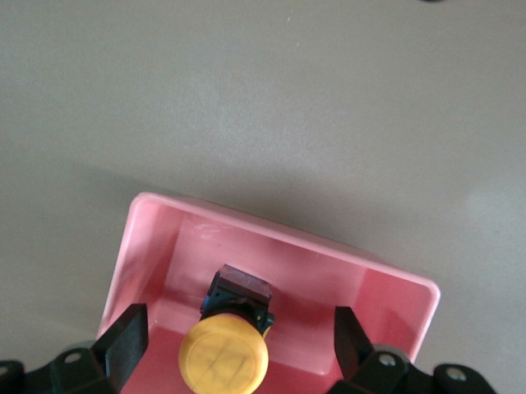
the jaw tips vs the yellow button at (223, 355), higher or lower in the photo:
higher
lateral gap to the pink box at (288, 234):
right: 2.2 centimetres
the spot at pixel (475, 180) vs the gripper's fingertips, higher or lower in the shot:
higher
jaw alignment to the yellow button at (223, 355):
left: 0.7 centimetres, down: 0.3 centimetres
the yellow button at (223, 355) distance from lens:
13.3 centimetres
